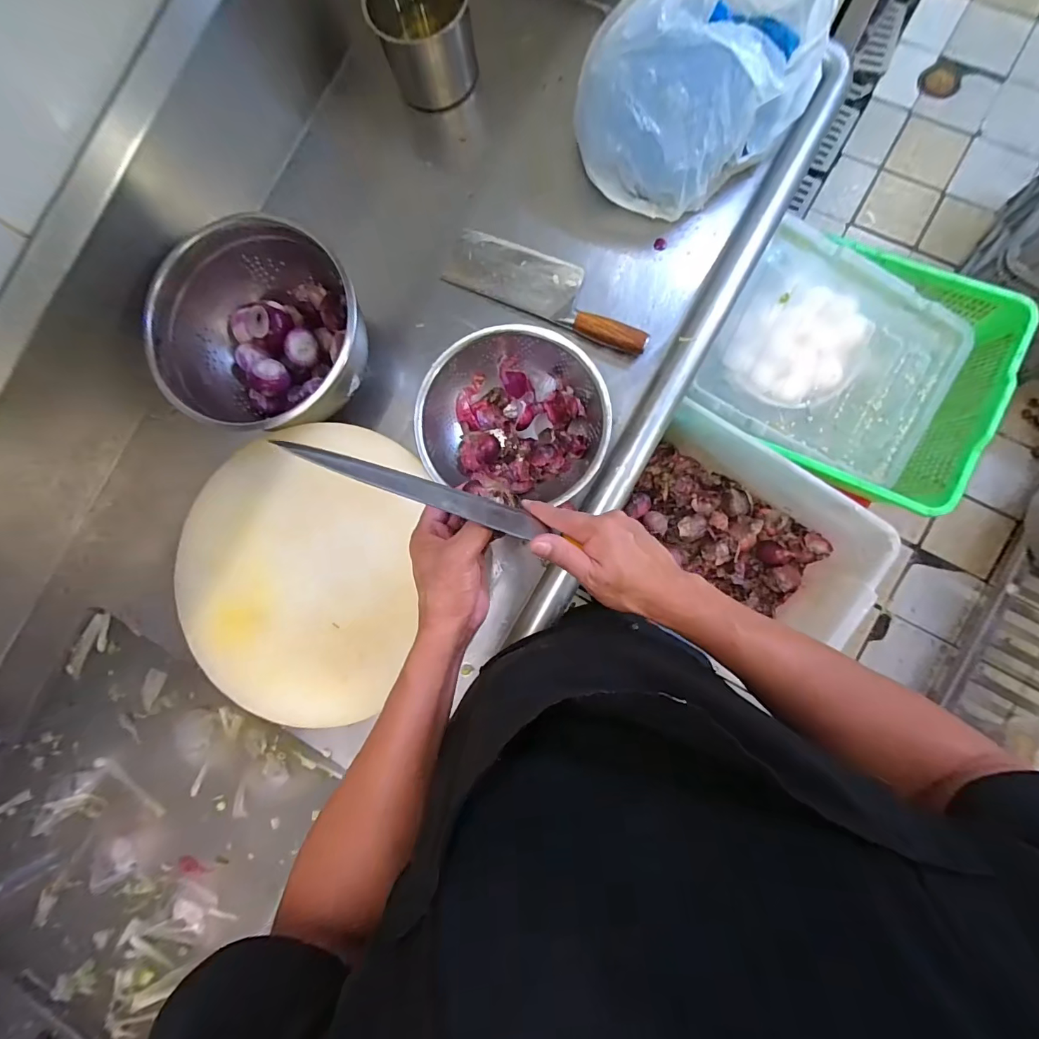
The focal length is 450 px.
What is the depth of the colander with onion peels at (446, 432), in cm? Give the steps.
Endpoints: (412, 417), (612, 415)
Actual size: about 25.6 cm
Size in the image = sqrt((612 - 412)^2 + (417 - 415)^2) = 200 px
Depth = focal length * actual size / size in the image = 450 * 25.6 / 200 = 57.6 cm
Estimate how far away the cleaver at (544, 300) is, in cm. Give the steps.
Endpoints: (448, 260), (647, 341)
Actual size: about 29.5 cm
Size in the image = sqrt((647 - 448)^2 + (341 - 260)^2) = 215 px
Depth = focal length * actual size / size in the image = 450 * 29.5 / 215 = 61.7 cm
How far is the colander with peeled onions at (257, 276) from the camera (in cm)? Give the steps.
Endpoints: (142, 322), (364, 322)
Actual size: about 27.9 cm
Size in the image = 364 - 142 = 222 px
Depth = focal length * actual size / size in the image = 450 * 27.9 / 222 = 56.6 cm
